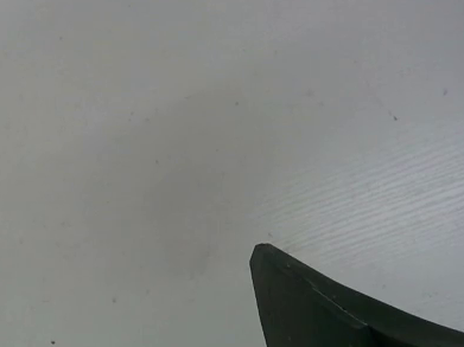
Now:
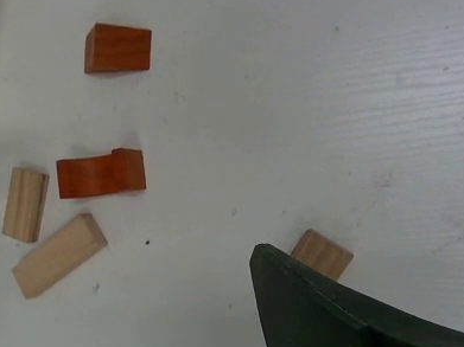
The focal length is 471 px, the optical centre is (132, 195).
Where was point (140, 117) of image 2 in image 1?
[41, 245]
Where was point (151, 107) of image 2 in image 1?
[47, 235]
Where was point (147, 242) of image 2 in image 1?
[56, 340]
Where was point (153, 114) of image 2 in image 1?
[50, 240]
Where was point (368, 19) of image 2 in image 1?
[174, 152]
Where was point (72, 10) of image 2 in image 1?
out of view
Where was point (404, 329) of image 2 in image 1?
on the gripper
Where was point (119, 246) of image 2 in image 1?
out of view
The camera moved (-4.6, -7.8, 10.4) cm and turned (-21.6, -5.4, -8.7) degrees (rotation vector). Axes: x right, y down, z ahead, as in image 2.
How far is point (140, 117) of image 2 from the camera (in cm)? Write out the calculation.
Same point in image 1: (41, 245)
Lens distortion: small
With the camera's turn undone = (41, 245) rotated by (21.6, 5.4, 8.7) degrees = (91, 54)
Disparity in y = 54 - 117 = -63 px
Pixels from centre = 54 - 195 = -141 px
Depth = (focal length × move down - pixels from centre × move ahead) / disparity = (471 × (-7.8) - (-141) × 10.4) / (-63) = (-3673.8 - (-1466.4)) / (-63) = -2207.4 / (-63) = 35.0 cm
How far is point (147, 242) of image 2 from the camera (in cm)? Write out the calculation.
Same point in image 1: (56, 340)
Lens distortion: small
With the camera's turn undone = (56, 340) rotated by (21.6, 5.4, 8.7) degrees = (97, 149)
Disparity in y = 149 - 242 = -93 px
Pixels from centre = 149 - 195 = -46 px
Depth = (focal length × move down - pixels from centre × move ahead) / disparity = (471 × (-7.8) - (-46) × 10.4) / (-93) = (-3673.8 - (-478.4)) / (-93) = -3195.4 / (-93) = 34.4 cm
